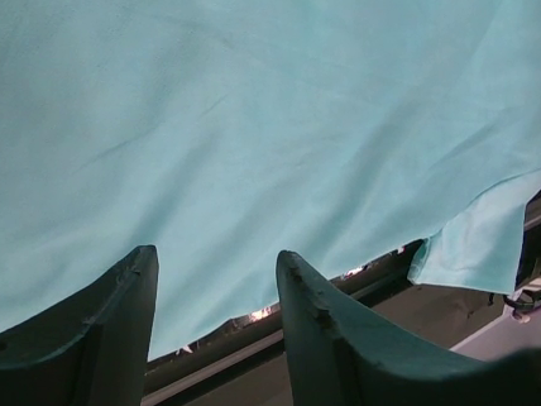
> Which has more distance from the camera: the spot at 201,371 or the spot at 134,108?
spot at 201,371
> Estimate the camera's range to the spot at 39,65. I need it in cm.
20
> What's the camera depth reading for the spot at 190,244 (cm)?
28
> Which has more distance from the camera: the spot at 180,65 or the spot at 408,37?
spot at 408,37
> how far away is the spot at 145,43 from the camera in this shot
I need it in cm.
22
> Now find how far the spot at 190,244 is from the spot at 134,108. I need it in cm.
9
